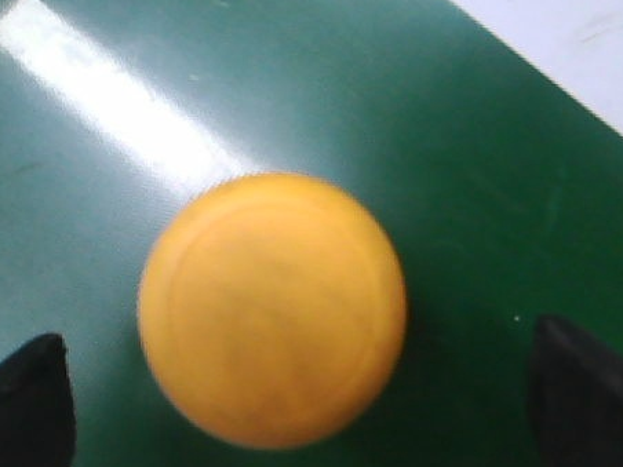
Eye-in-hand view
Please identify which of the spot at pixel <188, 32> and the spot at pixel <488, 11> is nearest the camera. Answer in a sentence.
I'd say the spot at pixel <188, 32>.

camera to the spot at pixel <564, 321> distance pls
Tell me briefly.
11 cm or so.

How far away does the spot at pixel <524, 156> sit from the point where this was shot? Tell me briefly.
About 17 cm.

